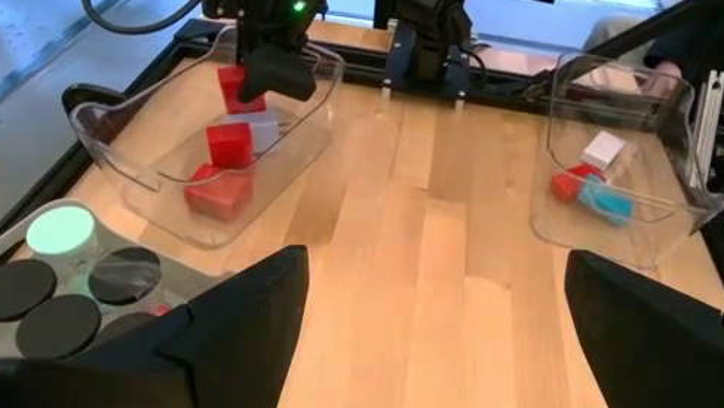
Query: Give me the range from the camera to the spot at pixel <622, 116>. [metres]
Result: Depth: 0.671 m.
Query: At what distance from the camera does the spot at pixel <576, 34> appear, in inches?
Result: Estimated at 96.6 in.
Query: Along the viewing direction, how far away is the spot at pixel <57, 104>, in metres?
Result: Its depth is about 1.916 m.
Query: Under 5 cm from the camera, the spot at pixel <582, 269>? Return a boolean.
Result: False
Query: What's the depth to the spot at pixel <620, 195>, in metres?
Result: 0.456 m or so.
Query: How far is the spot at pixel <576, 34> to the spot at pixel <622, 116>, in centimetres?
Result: I'd say 208.8 cm.
